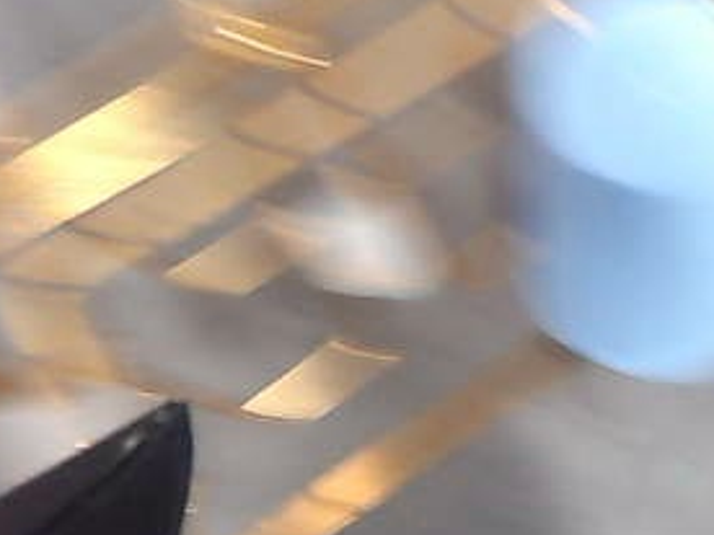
<question>Okay, pixel (686, 285) versus pixel (402, 24): which one's closer to the camera?</question>
<answer>Pixel (686, 285)</answer>
<question>Along the viewing direction, how far away is pixel (76, 202)?</question>
<answer>46.7 cm</answer>
<question>What is the Euclidean distance between pixel (76, 202) and pixel (376, 166)?</question>
<answer>11.5 cm</answer>
